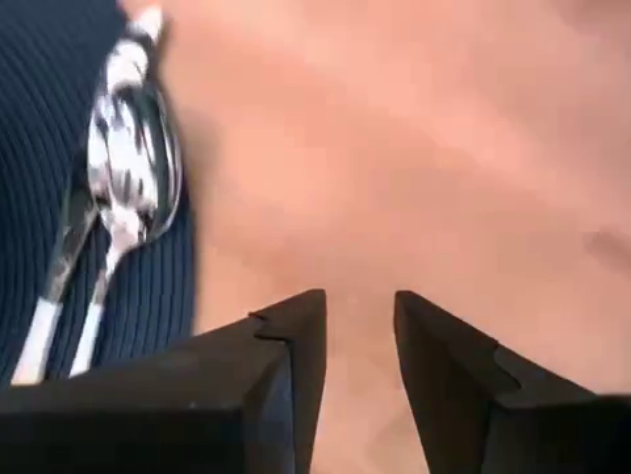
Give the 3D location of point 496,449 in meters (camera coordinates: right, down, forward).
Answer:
(0.024, 0.028, 0.056)

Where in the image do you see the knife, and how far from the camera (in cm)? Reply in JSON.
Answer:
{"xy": [61, 257], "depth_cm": 19.0}

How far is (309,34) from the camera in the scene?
0.585ft

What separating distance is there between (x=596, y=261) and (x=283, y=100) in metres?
0.145

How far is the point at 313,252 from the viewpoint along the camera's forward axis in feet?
0.597

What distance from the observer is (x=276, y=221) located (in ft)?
0.602

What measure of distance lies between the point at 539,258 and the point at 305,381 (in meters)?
0.141

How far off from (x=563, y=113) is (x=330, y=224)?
0.342 feet

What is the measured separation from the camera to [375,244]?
0.179 meters

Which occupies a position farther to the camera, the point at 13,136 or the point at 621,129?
the point at 13,136

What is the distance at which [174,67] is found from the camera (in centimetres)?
18.6

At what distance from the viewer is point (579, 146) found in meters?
0.169

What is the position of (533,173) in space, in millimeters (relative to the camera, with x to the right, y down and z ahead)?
(89, -26, 171)

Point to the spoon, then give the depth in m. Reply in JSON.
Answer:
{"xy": [132, 125], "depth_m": 0.176}

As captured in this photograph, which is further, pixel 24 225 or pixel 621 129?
pixel 24 225

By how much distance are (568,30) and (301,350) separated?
17.4cm

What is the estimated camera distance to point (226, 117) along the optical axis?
18.4cm

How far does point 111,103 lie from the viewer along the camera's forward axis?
0.587 feet
